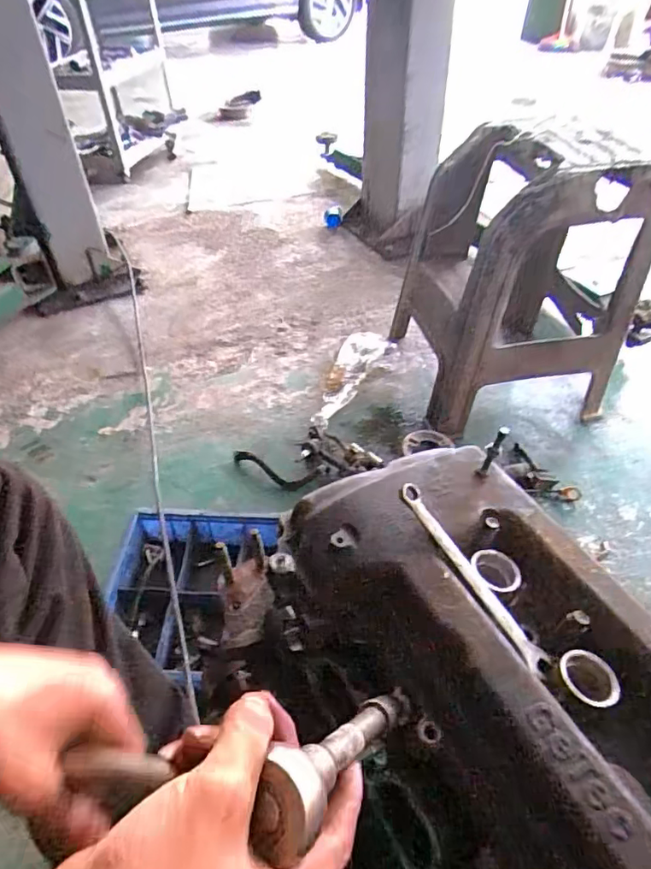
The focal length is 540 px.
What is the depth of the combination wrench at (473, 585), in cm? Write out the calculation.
Opposite edges: (402, 486), (539, 663)
True span across the view ≈ 16.2 cm
Span in the image = √((539 − 402)² + (663 − 486)²) = 224 px
Distance from the camera = focal length × true span ÷ span in the image = 540 × 16.2 ÷ 224 = 39.1 cm
